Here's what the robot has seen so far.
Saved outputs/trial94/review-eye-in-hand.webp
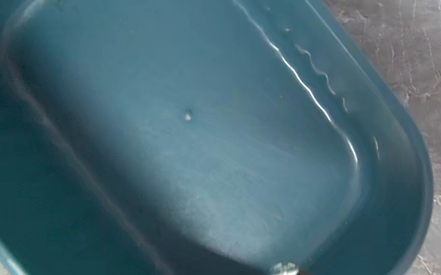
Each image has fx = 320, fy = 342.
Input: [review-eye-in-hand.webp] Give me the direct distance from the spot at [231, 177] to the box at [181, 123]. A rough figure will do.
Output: 4 centimeters.
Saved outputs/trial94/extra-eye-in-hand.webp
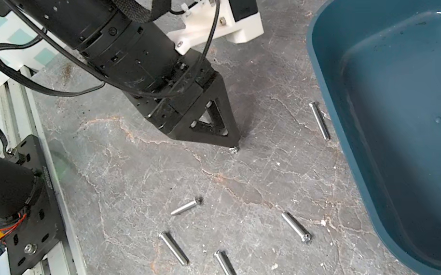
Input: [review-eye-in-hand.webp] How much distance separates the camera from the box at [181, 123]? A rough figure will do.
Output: 21 centimeters.
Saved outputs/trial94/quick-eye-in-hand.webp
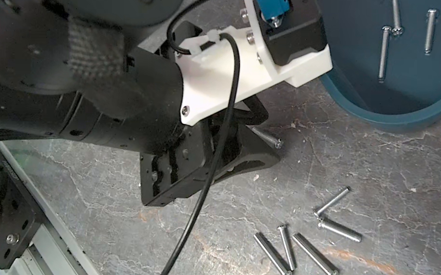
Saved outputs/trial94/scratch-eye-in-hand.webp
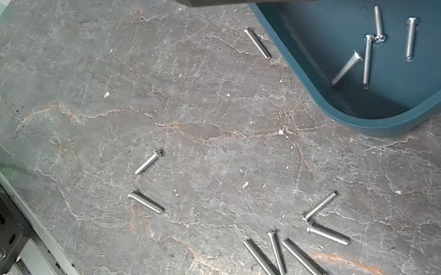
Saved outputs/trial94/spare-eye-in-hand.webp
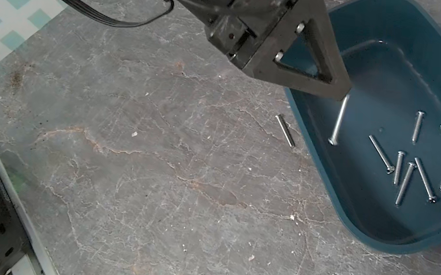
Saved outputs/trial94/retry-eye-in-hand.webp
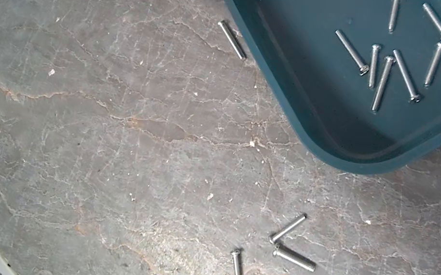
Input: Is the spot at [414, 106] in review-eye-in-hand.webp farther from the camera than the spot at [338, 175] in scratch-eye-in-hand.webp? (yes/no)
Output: No.
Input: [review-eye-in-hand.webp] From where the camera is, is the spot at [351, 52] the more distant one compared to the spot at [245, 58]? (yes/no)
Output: No.
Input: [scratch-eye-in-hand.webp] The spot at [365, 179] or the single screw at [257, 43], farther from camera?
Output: The single screw at [257, 43].
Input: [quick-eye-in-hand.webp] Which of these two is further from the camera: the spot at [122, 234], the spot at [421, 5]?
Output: The spot at [122, 234].
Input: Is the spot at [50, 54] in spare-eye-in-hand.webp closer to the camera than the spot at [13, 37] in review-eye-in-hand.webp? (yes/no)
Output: No.
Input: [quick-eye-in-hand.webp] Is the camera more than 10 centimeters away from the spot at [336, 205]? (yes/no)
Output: Yes.
